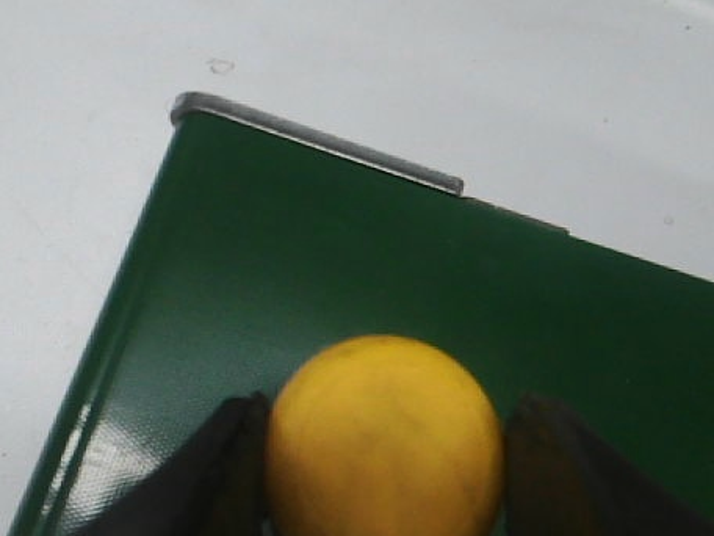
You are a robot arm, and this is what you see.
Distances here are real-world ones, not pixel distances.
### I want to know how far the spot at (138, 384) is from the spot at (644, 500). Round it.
13 cm

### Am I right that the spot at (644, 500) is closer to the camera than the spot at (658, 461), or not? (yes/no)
yes

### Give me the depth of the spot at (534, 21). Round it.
31 cm

